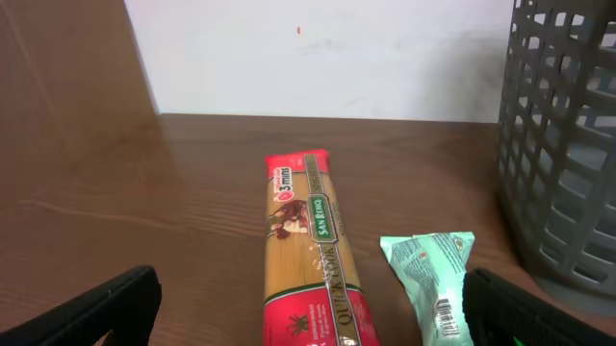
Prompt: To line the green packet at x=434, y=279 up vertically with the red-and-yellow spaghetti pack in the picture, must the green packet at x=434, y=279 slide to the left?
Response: Yes

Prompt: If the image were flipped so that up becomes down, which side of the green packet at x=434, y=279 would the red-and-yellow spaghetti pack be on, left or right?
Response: Left

